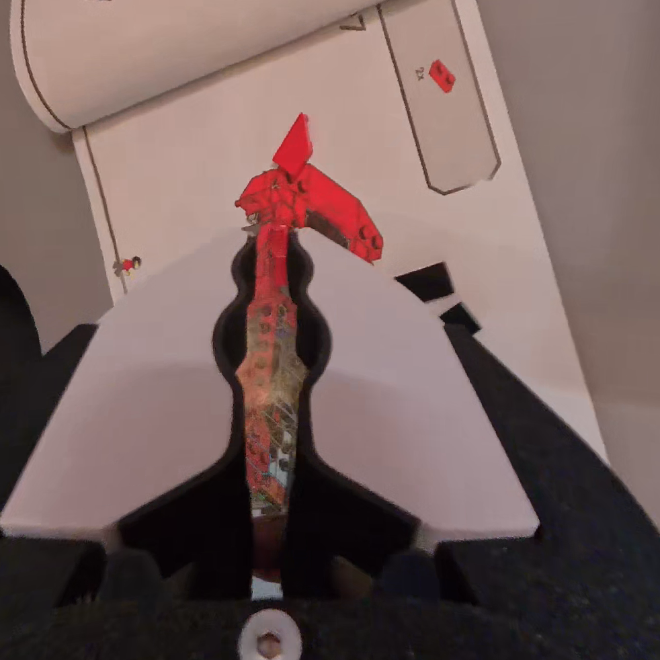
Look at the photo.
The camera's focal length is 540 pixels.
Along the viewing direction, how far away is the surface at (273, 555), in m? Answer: 0.154 m
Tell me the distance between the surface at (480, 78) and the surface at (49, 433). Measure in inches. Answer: 4.5 in
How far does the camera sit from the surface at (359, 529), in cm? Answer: 7.3 cm
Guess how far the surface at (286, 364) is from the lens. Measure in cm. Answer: 14.5 cm
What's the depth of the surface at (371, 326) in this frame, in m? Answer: 0.095 m
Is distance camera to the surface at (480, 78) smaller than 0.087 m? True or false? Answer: false
